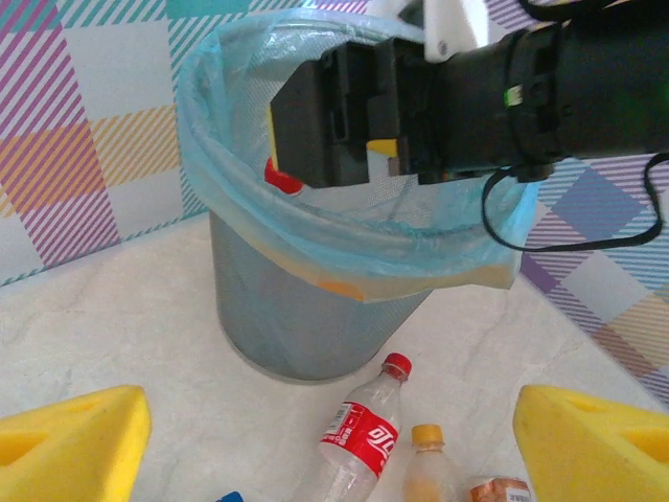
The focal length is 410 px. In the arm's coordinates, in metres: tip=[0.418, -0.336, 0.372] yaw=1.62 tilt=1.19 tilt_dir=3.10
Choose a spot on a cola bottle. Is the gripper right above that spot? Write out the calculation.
Cola bottle: pixel (361, 433)
Going straight down, the gripper lands: below the picture
Gap right in the picture ≈ 0.095 m
Gap up in the picture ≈ 0.090 m
Picture right, in the arm's axes = (cos(yaw), sin(yaw)) = (cos(1.62), sin(1.62)) = (-0.049, 0.999)
Picture up, in the arm's axes = (-sin(yaw), cos(yaw)) = (-0.999, -0.049)
Move = gap right * picture right + gap up * picture up = 0.095 * (-0.049, 0.999) + 0.090 * (-0.999, -0.049) = (-0.095, 0.090) m
New position = tip + move = (0.418, -0.336) + (-0.095, 0.090) = (0.323, -0.246) m
Length of the move = sqrt((-0.095)^2 + 0.090^2) = 0.131 m
Lined up (within 0.02 m)? 0.131 >= 0.02, so no
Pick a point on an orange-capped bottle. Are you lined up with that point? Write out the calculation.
Orange-capped bottle: pixel (428, 476)
Going straight down, the gripper lands: below the picture
Gap right in the picture ≈ 0.164 m
Gap up in the picture ≈ 0.063 m
Picture right, in the arm's axes = (cos(yaw), sin(yaw)) = (cos(1.62), sin(1.62)) = (-0.049, 0.999)
Picture up, in the arm's axes = (-sin(yaw), cos(yaw)) = (-0.999, -0.049)
Move = gap right * picture right + gap up * picture up = 0.164 * (-0.049, 0.999) + 0.063 * (-0.999, -0.049) = (-0.071, 0.161) m
New position = tip + move = (0.418, -0.336) + (-0.071, 0.161) = (0.347, -0.175) m
Length of the move = sqrt((-0.071)^2 + 0.161^2) = 0.176 m
Lined up (within 0.02 m)? 0.176 >= 0.02, so no
